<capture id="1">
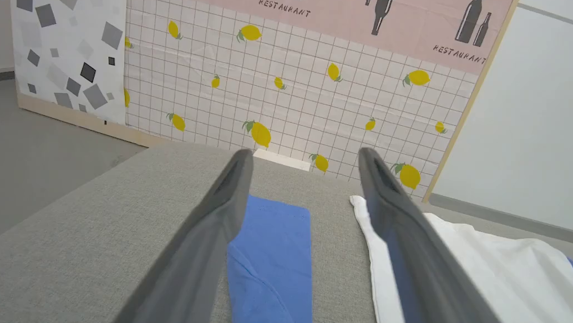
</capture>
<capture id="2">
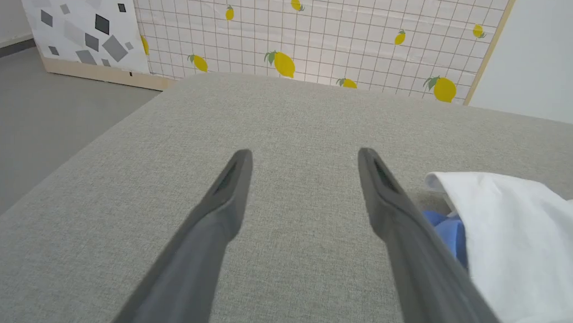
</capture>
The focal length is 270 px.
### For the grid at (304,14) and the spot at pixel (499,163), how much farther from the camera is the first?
approximately 0.560 m

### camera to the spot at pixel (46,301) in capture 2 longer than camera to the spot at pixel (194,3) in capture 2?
no

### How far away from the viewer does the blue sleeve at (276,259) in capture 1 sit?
approximately 0.328 m

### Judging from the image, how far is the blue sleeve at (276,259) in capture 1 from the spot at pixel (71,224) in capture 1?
approximately 0.242 m

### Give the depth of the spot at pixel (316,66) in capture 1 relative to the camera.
approximately 0.924 m

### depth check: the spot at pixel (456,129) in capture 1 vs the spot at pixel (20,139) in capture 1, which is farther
the spot at pixel (20,139) in capture 1

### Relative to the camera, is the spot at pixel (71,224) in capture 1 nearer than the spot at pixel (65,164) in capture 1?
yes

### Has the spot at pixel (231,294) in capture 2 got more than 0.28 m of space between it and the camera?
no

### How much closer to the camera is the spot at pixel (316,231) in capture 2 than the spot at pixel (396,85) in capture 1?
0.651 m

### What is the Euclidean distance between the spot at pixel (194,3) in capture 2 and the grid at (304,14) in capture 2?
approximately 0.397 m

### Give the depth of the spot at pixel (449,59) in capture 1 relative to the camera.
approximately 0.841 m

